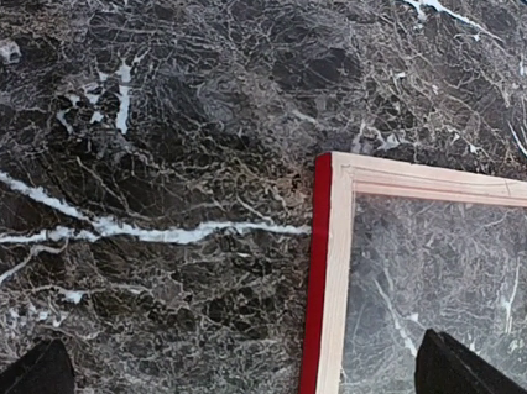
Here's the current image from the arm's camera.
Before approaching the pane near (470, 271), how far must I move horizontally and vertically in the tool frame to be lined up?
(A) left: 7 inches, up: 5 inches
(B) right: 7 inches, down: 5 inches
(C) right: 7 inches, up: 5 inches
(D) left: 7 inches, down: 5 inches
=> B
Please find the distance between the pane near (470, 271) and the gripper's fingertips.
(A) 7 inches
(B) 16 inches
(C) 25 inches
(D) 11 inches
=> D
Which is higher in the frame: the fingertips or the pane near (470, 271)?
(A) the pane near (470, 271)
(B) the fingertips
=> A
